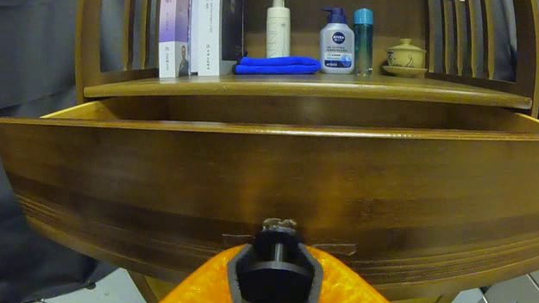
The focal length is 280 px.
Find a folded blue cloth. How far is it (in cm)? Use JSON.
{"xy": [277, 66], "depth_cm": 43.0}
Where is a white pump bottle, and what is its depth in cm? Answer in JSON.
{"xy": [278, 21], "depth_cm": 46.2}
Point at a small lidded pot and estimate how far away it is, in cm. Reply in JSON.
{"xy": [404, 56], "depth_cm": 45.7}
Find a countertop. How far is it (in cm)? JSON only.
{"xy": [466, 90], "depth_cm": 24.6}
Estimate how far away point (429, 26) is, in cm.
49.0
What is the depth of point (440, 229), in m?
0.14
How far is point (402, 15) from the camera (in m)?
0.52
